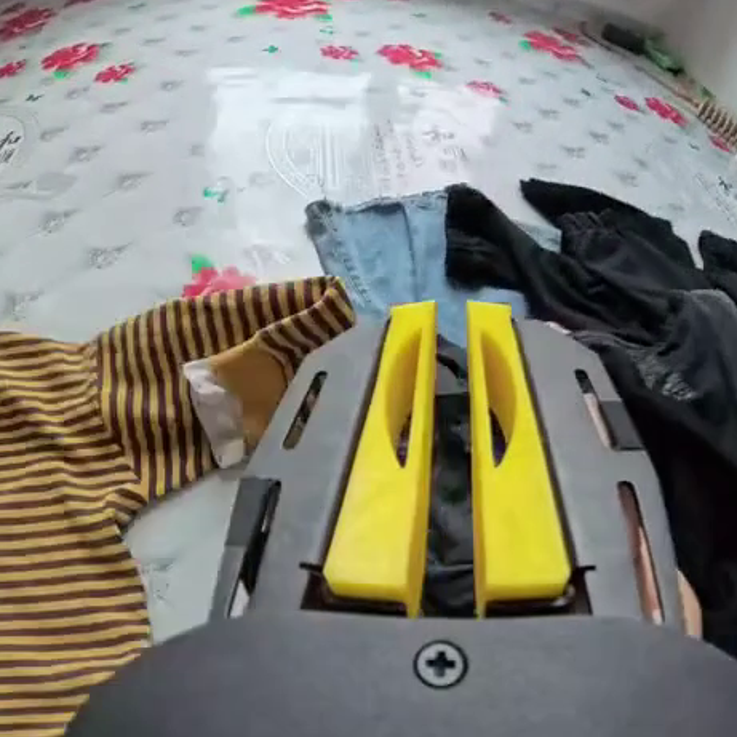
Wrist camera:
**What distance separates pixel (x=197, y=485) from the camera?
[A] 0.397 metres
[B] 0.046 metres
[C] 0.194 metres
[D] 0.094 metres**
A

**Estimate the real-world distance between pixel (x=382, y=130) and pixel (x=608, y=688).
[A] 0.469 metres
[B] 0.782 metres**
B

**So how far is pixel (x=317, y=454) from pixel (x=427, y=15)?
[A] 0.789 metres
[B] 1.351 metres**
B

**Could you work out the distance between pixel (x=45, y=293) and pixel (x=197, y=485)?
[A] 0.161 metres
[B] 0.305 metres**
B

